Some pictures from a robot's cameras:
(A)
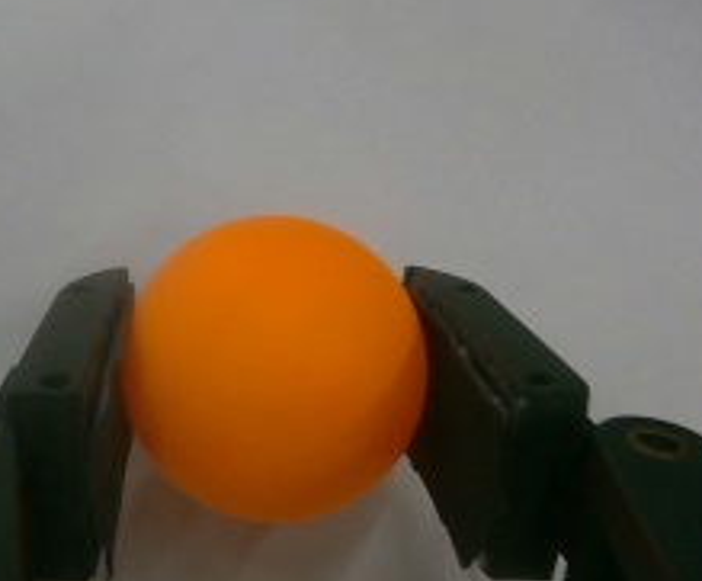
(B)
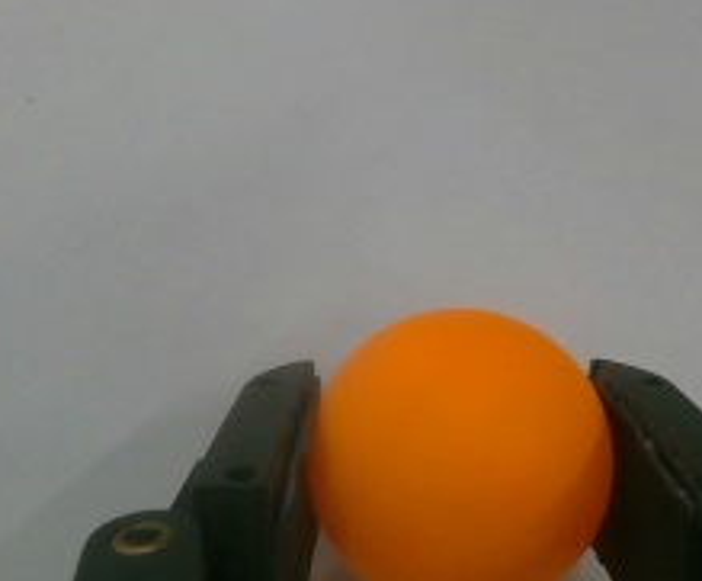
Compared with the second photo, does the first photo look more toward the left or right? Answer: right
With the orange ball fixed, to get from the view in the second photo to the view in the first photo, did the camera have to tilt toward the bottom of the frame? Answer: yes
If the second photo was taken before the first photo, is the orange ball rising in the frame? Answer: yes
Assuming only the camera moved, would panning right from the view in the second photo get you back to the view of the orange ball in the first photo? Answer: yes
